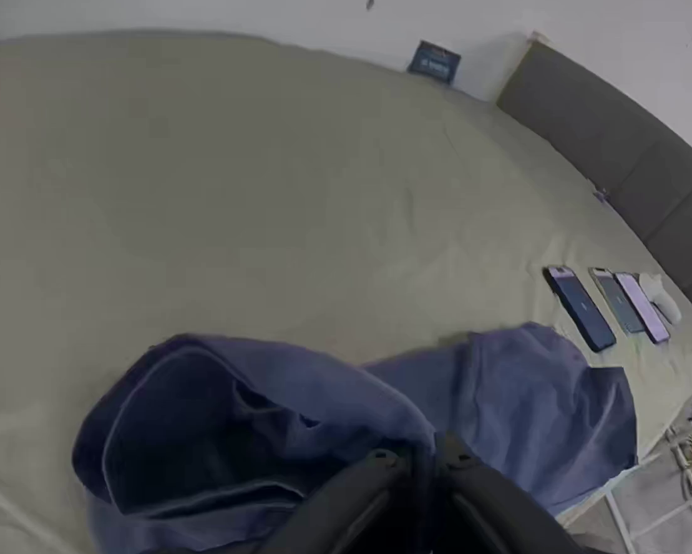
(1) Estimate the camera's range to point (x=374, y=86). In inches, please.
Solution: It's 30.8 inches away.
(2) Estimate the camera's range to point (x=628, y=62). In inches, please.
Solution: It's 43.6 inches away.
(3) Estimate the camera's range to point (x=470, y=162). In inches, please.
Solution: It's 24.5 inches away.
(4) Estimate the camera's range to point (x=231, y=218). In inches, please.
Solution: It's 13.1 inches away.
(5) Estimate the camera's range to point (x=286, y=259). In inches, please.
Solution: It's 12.6 inches away.
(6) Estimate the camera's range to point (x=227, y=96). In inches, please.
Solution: It's 20.1 inches away.
